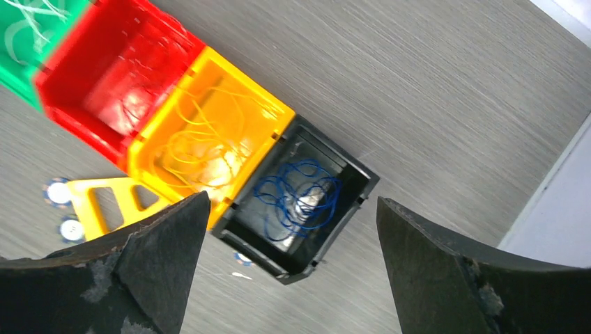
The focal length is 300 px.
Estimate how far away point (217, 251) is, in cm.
41.3
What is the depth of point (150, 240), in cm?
9.2
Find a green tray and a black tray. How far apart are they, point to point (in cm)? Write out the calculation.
Green tray: pixel (17, 73), depth: about 35.3 cm
Black tray: pixel (290, 260), depth: about 40.2 cm
Gap across the image: about 39.8 cm
Depth gap = 40.2 - 35.3 = 4.9 cm
Straight-line distance = sqrt(gap across the image^2 + depth gap^2) = sqrt(39.8^2 + 4.9^2) = 40.1 cm
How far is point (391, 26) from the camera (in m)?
0.414
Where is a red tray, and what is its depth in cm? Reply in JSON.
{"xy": [118, 64], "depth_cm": 38.4}
